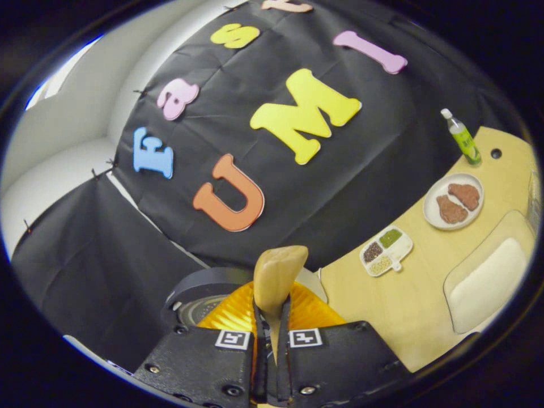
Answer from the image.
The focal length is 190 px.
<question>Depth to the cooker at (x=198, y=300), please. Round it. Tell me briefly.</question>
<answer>It's about 16cm away.</answer>
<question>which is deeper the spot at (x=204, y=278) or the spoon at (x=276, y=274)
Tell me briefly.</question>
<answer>Probably the spot at (x=204, y=278).</answer>
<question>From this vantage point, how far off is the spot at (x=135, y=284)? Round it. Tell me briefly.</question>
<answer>Looks like 56cm.</answer>
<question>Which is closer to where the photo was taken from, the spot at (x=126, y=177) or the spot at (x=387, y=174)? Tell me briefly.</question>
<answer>That's the spot at (x=387, y=174).</answer>
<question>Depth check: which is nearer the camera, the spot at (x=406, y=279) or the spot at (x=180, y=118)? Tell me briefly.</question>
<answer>It looks like the spot at (x=406, y=279) is nearer.</answer>
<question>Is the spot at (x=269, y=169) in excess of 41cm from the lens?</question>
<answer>Yes</answer>
